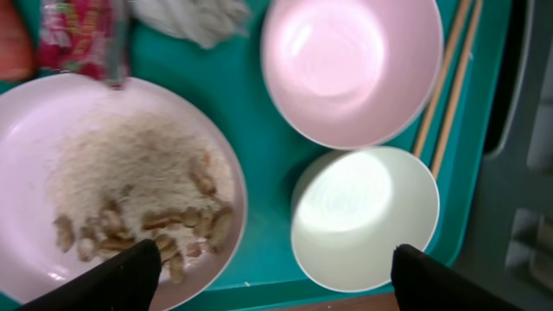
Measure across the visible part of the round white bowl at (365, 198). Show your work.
True span ≈ 11.5 cm
Edge pixels: (293, 219), (437, 219)
Span in the image = 437 − 293 = 144 px
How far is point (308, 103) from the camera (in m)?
0.216
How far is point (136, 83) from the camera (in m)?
0.176
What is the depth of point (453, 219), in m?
0.278
